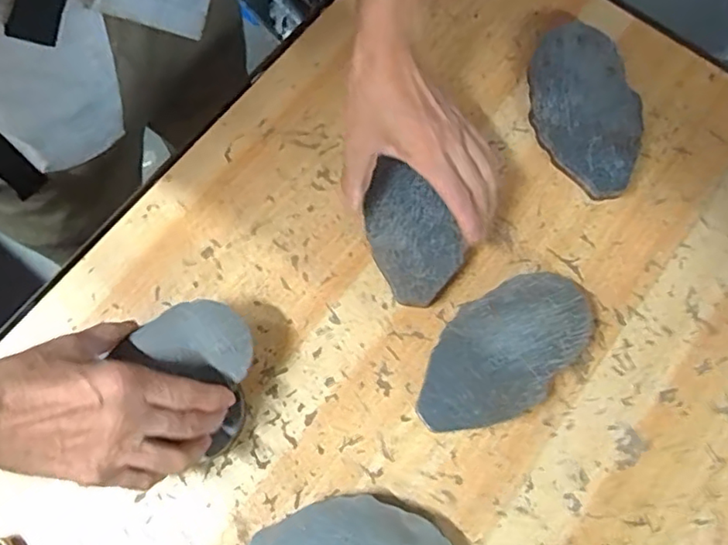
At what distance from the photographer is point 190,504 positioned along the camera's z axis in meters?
0.46

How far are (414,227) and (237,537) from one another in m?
0.28

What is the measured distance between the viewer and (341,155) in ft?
1.79

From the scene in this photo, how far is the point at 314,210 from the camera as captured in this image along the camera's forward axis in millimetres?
529

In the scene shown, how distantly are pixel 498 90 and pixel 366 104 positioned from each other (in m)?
0.18

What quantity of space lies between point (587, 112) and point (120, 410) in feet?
1.49

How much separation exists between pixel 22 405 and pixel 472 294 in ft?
1.11

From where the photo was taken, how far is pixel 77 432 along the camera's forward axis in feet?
1.15

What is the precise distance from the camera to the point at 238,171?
540 millimetres

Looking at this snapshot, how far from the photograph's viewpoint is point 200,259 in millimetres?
516

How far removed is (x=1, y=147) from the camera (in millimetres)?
493

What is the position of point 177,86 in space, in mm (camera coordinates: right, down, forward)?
(-219, -219, 694)

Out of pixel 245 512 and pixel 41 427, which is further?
pixel 245 512

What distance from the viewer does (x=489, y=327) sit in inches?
18.71

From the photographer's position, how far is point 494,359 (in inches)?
18.46

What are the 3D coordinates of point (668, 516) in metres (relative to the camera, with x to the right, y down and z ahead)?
(0.235, 0.188, 0.454)

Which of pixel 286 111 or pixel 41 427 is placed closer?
pixel 41 427

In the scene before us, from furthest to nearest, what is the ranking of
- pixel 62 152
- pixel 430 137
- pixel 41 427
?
1. pixel 62 152
2. pixel 430 137
3. pixel 41 427

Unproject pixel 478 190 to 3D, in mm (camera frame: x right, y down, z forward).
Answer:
(89, -64, 458)

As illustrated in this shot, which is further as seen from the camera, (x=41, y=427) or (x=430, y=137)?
(x=430, y=137)

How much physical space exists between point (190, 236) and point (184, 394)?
0.18m

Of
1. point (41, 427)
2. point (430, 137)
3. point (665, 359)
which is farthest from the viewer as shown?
point (665, 359)

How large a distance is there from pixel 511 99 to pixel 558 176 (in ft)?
0.29
